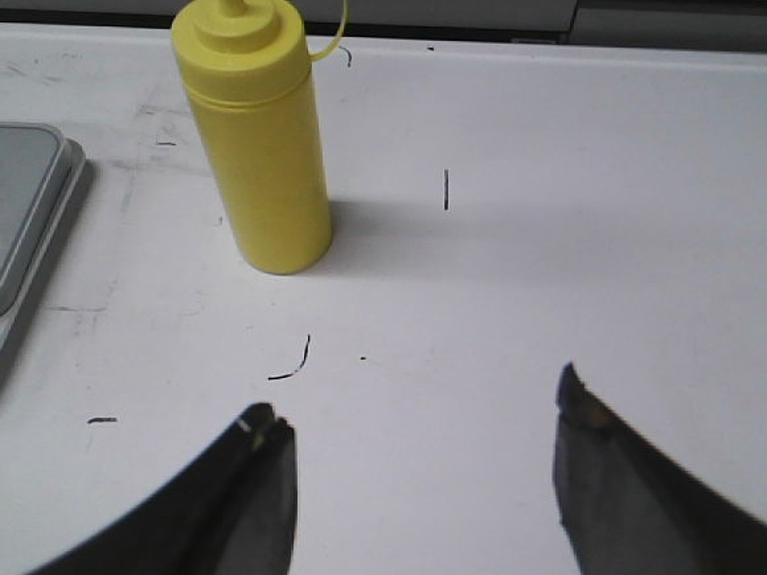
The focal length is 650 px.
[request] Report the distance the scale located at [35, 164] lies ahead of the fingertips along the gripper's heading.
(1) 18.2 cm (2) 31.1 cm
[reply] 2
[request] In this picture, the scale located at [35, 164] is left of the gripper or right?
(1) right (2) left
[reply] 2
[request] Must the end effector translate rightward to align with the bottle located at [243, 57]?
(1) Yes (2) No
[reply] 2
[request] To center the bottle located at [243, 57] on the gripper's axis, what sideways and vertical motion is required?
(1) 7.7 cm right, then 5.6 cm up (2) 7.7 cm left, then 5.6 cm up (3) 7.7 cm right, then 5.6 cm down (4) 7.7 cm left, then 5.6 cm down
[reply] 2
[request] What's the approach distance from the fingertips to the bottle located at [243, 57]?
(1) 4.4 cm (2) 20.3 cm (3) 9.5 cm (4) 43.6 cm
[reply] 2
